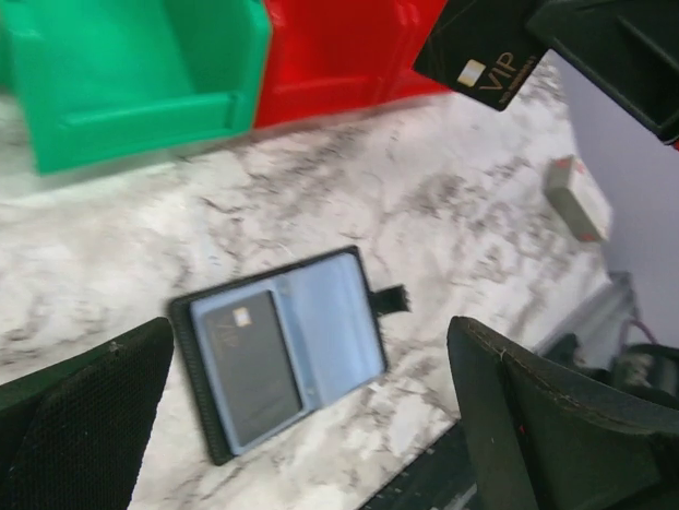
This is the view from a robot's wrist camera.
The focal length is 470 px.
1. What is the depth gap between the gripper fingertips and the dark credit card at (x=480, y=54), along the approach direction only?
about 5.3 in
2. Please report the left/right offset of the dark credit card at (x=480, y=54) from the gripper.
3.0 in to the right
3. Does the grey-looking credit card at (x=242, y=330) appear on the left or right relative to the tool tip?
left
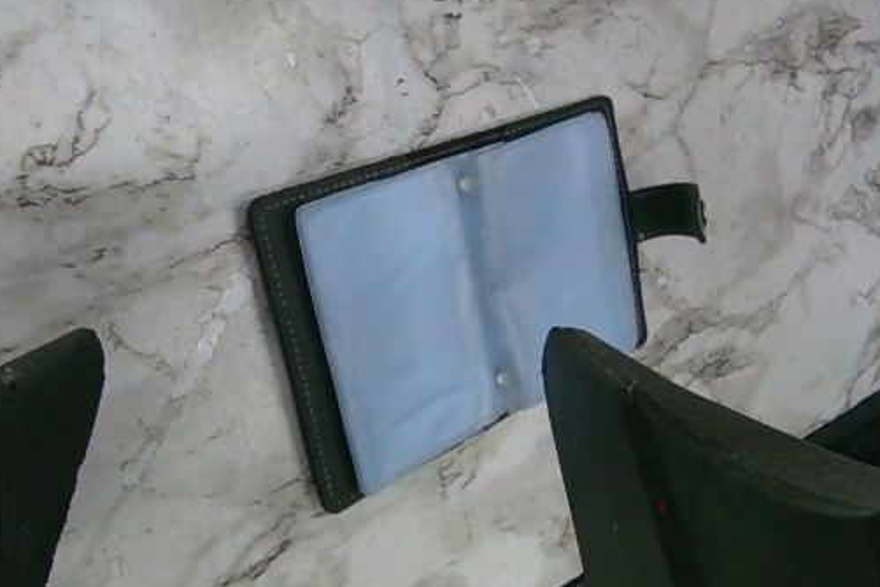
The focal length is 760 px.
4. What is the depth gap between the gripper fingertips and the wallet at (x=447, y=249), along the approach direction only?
about 3.1 in
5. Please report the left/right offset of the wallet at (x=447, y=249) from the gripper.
1.5 in to the right
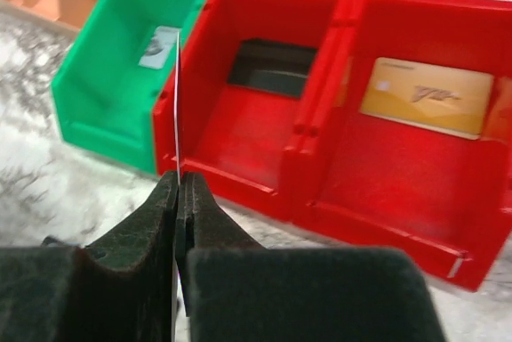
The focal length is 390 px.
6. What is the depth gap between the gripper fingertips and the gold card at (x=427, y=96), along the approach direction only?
about 5.4 in
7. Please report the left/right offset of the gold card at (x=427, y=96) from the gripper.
7.5 in to the right
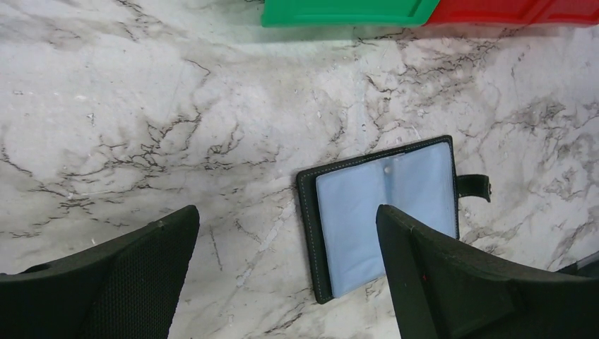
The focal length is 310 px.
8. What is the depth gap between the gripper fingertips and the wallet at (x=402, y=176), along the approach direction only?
about 2.9 in
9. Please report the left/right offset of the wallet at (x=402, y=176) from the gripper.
3.5 in to the right
